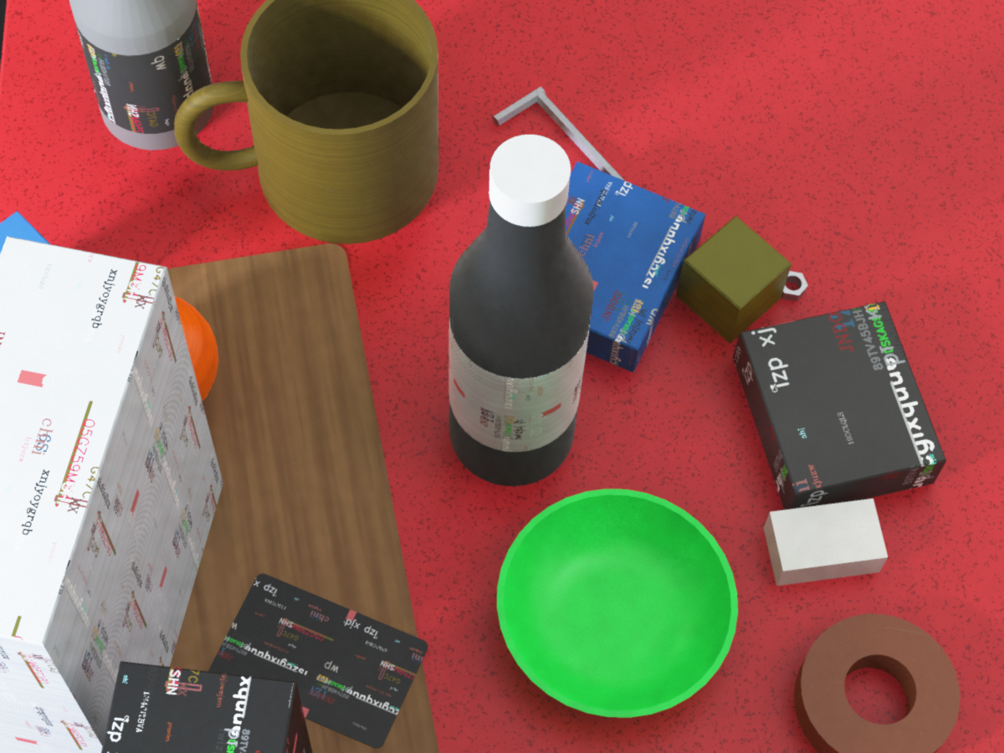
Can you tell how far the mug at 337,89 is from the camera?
About 100.3 cm

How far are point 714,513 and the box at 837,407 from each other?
About 7.6 cm

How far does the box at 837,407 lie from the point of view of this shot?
About 90.5 cm

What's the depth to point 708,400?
About 93.7 cm

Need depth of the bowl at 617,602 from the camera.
About 88.5 cm

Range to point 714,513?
About 91.1 cm

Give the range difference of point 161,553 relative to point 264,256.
About -15.5 cm

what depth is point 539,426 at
About 85.8 cm

